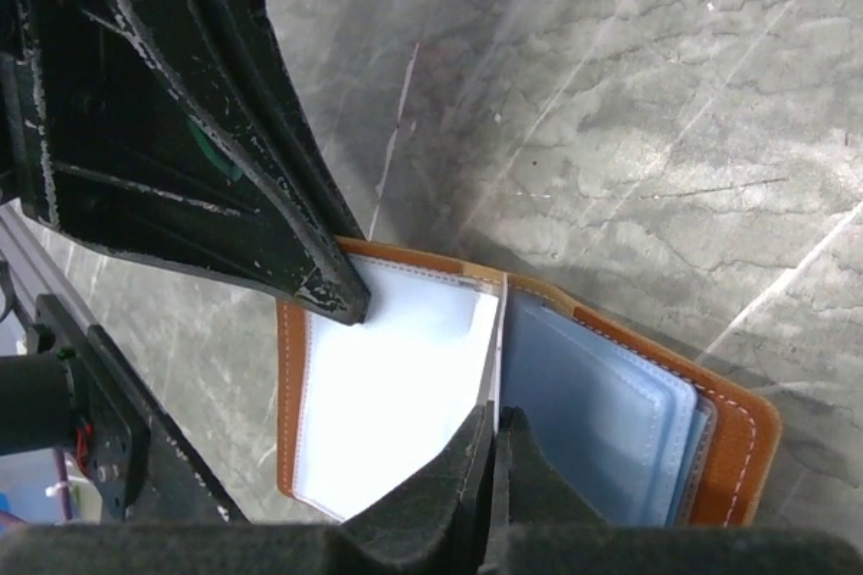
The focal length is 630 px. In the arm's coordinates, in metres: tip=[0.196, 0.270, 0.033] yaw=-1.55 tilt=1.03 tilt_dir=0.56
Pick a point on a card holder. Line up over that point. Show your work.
Card holder: at (683, 477)
Going straight down, the gripper lands at: (564, 408)
Error right in the picture ≈ 0.043 m
Error up in the picture ≈ -0.009 m
Picture right, in the arm's axes = (cos(yaw), sin(yaw)) = (cos(-1.55), sin(-1.55)) = (0.021, -1.000)
Picture up, in the arm's axes = (-sin(yaw), cos(yaw)) = (1.000, 0.021)
Move = error right * picture right + error up * picture up = 0.043 * (0.021, -1.000) + (-0.009) * (1.000, 0.021) = (-0.008, -0.043) m
Goal = tip + move = (0.196, 0.270) + (-0.008, -0.043) = (0.188, 0.227) m
Length of the move = sqrt((-0.008)^2 + (-0.043)^2) = 0.044 m
Lined up before the move (within 0.02 m)? 0.044 >= 0.02, so no
